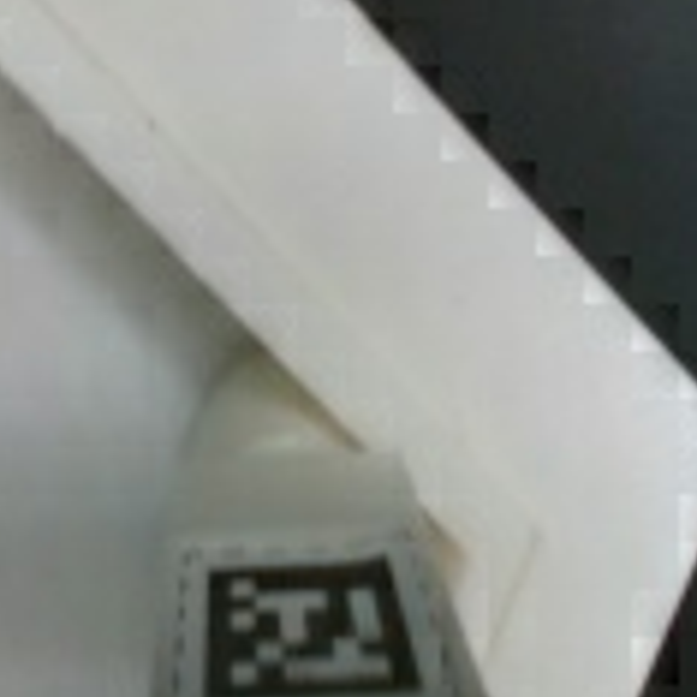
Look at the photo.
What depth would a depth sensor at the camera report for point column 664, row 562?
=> 13.9 cm
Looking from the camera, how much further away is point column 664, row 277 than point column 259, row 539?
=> 6.6 cm
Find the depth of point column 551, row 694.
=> 14.0 cm
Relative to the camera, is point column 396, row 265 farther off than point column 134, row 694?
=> no
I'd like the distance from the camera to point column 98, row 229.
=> 15.0 cm
